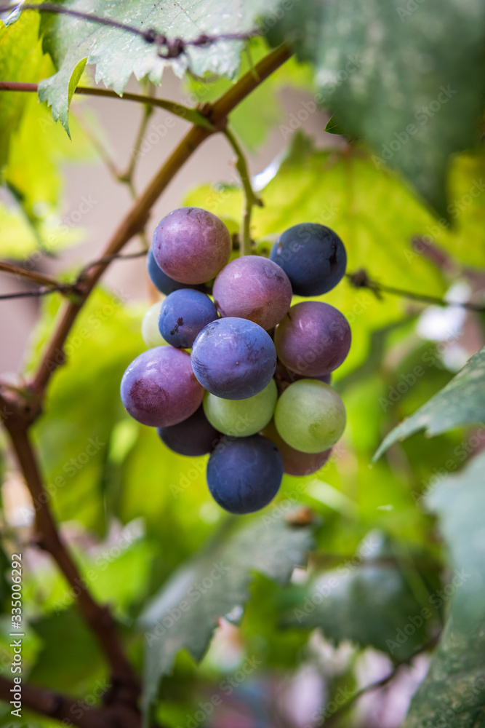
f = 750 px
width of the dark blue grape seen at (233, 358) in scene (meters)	0.018
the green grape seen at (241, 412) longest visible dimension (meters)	0.016
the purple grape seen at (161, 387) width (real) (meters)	0.018
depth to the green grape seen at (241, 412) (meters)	0.169
